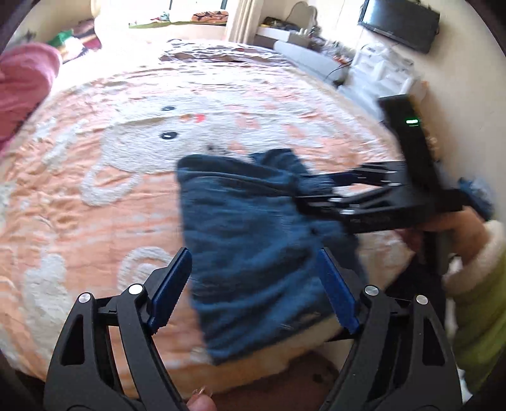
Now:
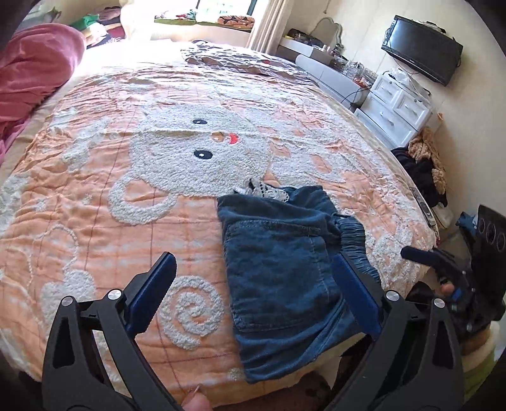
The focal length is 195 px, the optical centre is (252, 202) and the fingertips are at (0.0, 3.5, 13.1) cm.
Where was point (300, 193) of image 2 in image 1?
[267, 156]
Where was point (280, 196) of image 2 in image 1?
[244, 159]
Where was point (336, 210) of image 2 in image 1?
[307, 170]
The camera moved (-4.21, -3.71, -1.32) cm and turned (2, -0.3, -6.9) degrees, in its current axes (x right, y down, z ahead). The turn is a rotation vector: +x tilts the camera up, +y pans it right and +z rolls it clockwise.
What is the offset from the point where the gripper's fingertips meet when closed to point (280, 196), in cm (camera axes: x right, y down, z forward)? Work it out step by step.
In image 1: (244, 159)
Lens distortion: small
With the camera's turn undone = (244, 159) rotated by (-2, 0.3, 6.9) degrees = (250, 165)
Disparity in y = 165 - 196 = -31 px
Pixels from centre = 165 - 202 = -37 px
Depth = (focal length * move down - pixels from centre * move ahead) / disparity = (195 * (-3.71) - (-37) * (-1.32)) / (-31) = (-723.45 - 48.84) / (-31) = -772.29 / (-31) = 24.9 cm
Right of the camera = (x - centre x) * depth / focal length = (280 - 252) * 24.9 / 195 = 3.6 cm
Down from the camera = (y - centre y) * depth / focal length = (196 - 202) * 24.9 / 195 = -0.8 cm
Offset = (right, down, depth) - fingertips = (3.6, -0.8, 24.9) - (0.0, 3.5, 13.1) = (3.6, -4.3, 11.8) cm
Between the fingers? no
